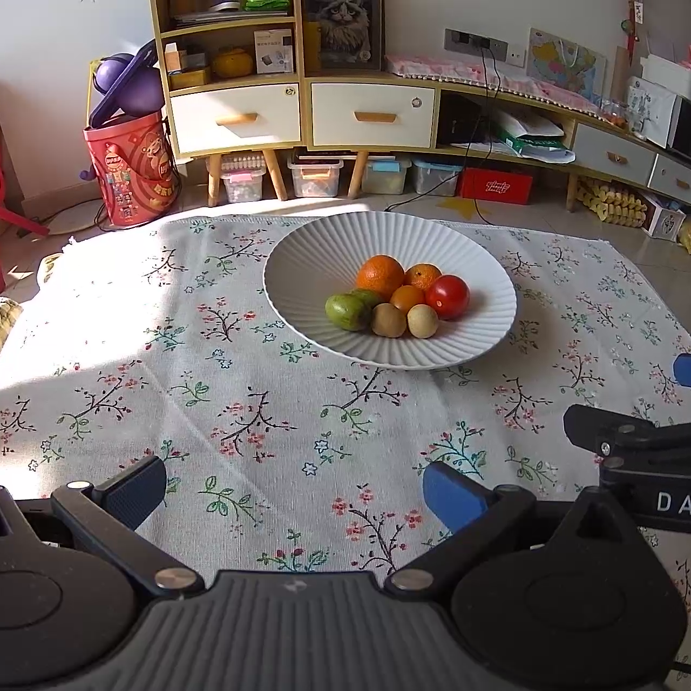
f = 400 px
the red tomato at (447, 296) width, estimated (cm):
3.5
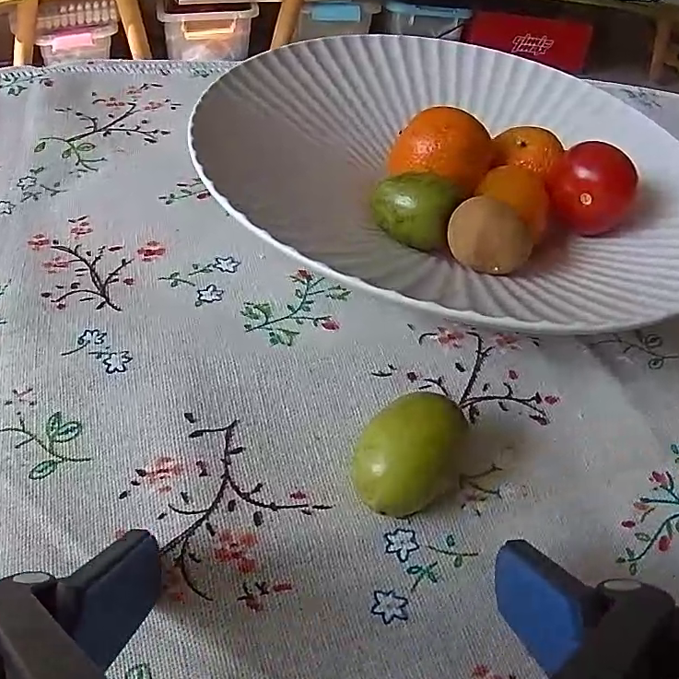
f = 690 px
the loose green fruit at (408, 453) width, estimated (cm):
3.4
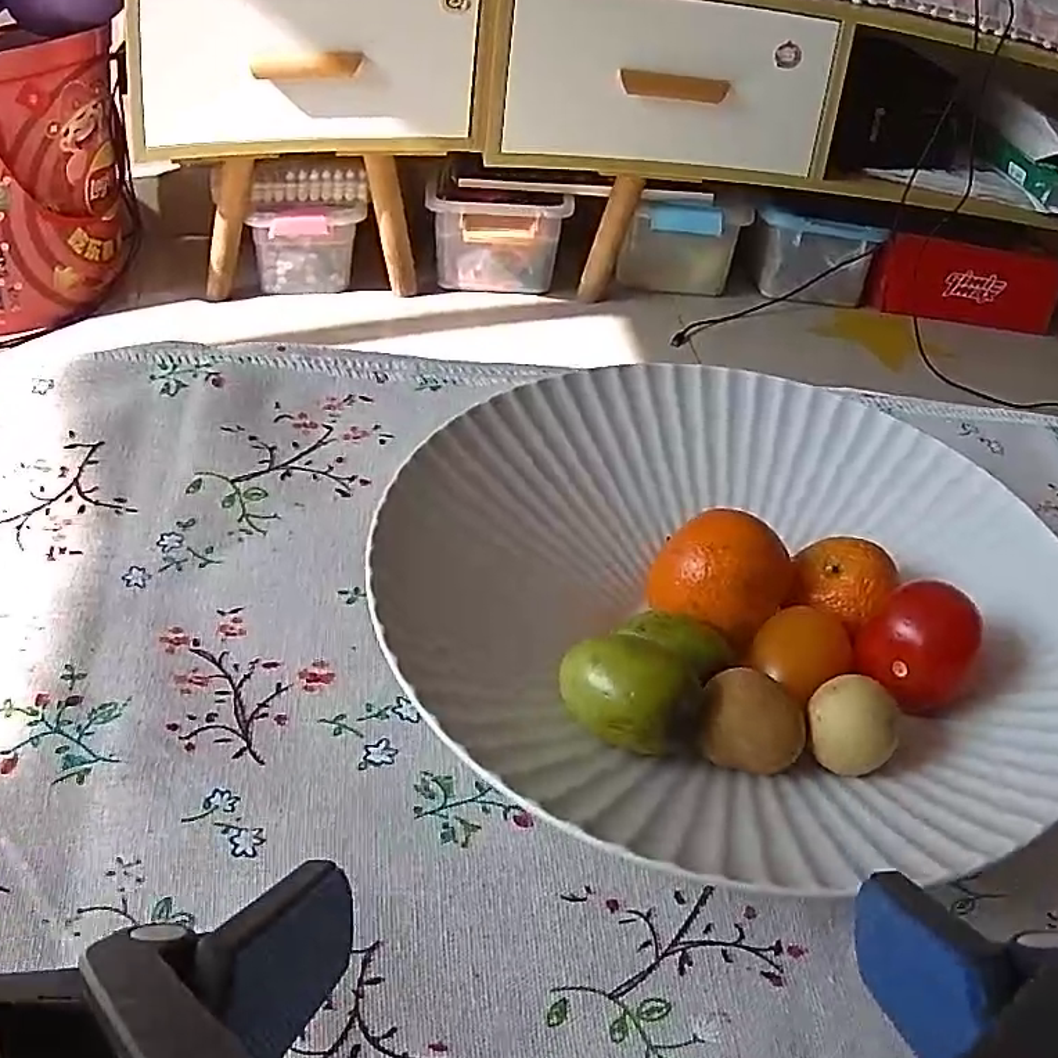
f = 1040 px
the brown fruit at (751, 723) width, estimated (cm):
2.5
